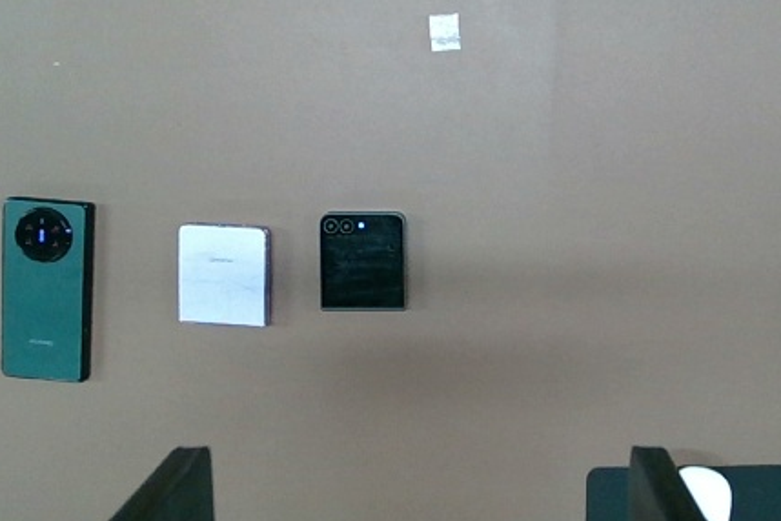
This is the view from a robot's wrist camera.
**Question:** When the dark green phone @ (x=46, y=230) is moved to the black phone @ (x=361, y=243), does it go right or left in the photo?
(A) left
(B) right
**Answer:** B

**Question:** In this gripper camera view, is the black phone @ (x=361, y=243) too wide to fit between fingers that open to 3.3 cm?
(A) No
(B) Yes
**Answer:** B

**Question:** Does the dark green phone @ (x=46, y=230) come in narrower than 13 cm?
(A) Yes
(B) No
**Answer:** A

